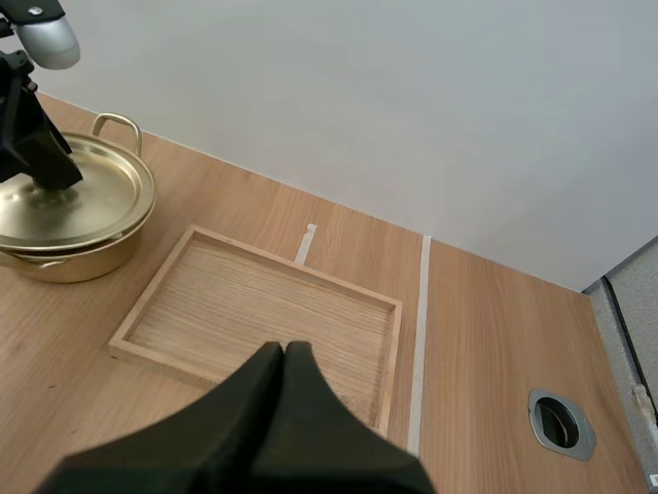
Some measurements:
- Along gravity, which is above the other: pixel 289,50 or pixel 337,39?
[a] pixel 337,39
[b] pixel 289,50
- a
